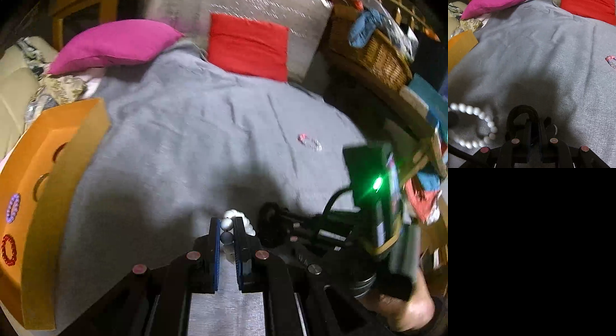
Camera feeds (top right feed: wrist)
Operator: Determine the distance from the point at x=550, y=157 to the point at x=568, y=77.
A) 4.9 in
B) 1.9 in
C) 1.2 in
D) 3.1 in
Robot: A
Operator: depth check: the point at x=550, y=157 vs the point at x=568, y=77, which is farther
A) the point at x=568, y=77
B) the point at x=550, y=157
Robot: A
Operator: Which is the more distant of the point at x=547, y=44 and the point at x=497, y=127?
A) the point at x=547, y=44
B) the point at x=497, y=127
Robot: A
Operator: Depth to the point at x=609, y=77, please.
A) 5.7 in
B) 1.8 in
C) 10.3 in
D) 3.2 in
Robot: A
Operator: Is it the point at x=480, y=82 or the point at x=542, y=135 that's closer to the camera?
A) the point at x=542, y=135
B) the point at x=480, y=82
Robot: A
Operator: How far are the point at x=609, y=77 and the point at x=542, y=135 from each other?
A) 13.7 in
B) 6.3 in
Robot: B
